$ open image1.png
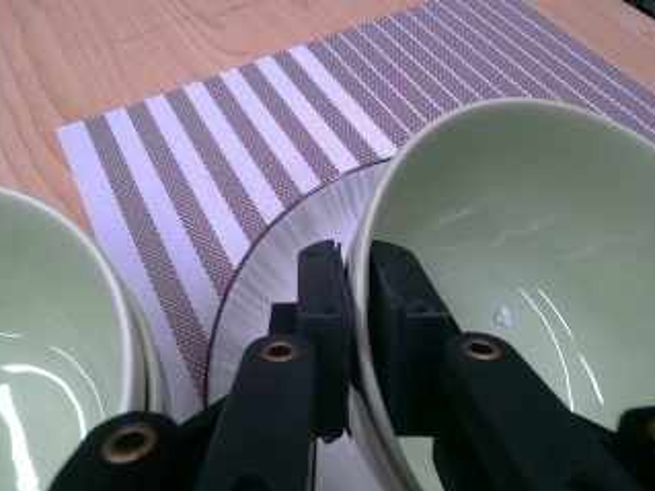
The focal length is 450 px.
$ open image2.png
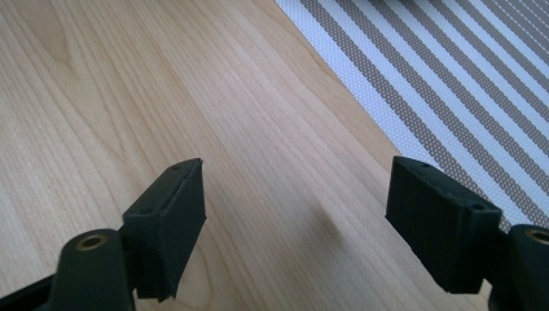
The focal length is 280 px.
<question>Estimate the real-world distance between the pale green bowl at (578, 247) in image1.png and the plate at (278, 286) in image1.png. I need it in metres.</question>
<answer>0.112 m</answer>
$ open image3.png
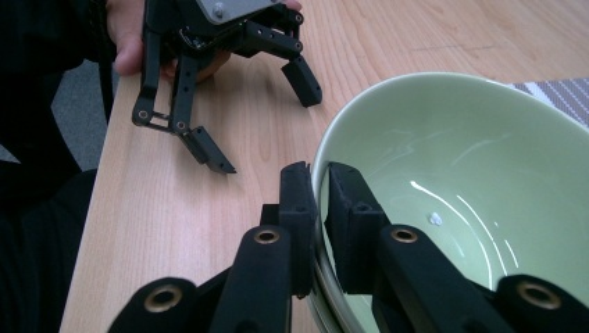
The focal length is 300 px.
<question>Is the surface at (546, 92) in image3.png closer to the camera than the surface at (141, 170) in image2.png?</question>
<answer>No</answer>
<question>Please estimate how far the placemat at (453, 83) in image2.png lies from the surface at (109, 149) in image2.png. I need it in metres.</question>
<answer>0.190 m</answer>
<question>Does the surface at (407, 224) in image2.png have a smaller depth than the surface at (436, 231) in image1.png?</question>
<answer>Yes</answer>
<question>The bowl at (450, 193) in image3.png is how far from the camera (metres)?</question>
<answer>0.169 m</answer>
